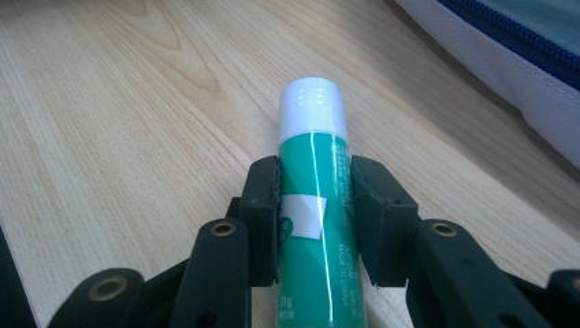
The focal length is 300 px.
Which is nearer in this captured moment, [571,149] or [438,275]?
[438,275]

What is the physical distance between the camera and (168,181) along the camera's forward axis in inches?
4.63

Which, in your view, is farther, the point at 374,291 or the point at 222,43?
the point at 222,43

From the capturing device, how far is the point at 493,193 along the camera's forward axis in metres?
0.114

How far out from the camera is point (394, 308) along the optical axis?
92 mm

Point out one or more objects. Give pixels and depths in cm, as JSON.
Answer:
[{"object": "green glue stick", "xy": [313, 226], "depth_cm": 7.8}]

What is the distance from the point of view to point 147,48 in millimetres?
157

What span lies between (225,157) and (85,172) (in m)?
0.057

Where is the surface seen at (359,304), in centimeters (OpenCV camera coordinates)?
(1.7, 3.4, 7.2)

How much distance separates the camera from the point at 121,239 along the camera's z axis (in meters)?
0.106

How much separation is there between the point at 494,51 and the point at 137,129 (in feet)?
0.478

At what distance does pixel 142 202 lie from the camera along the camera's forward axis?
0.113 metres

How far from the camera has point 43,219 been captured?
0.361 feet

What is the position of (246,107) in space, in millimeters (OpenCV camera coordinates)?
(-19, -26, 136)

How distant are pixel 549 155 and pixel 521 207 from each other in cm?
3.0

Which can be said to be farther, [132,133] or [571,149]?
[132,133]

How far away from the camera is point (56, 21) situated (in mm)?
170

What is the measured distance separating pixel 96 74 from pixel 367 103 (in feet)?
0.440
